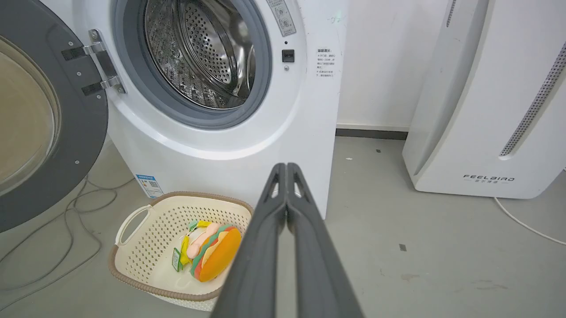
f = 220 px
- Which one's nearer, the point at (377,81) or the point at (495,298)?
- The point at (495,298).
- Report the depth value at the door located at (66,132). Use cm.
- 43.0 cm.
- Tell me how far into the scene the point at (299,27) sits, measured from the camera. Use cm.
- 35.9 cm.
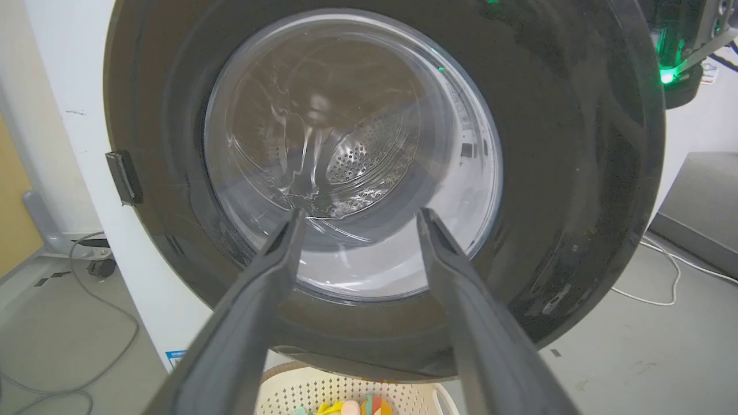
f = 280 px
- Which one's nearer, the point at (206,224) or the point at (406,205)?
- The point at (206,224).
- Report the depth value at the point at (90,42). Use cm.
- 26.7 cm.
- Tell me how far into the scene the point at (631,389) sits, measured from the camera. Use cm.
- 56.5 cm.
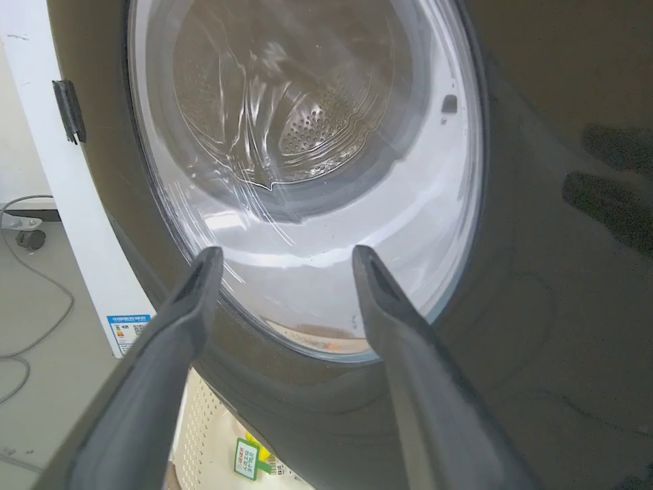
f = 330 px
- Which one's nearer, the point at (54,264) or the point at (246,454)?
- The point at (246,454).
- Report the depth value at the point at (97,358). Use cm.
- 60.0 cm.
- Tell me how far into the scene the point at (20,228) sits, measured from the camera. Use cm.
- 81.8 cm.
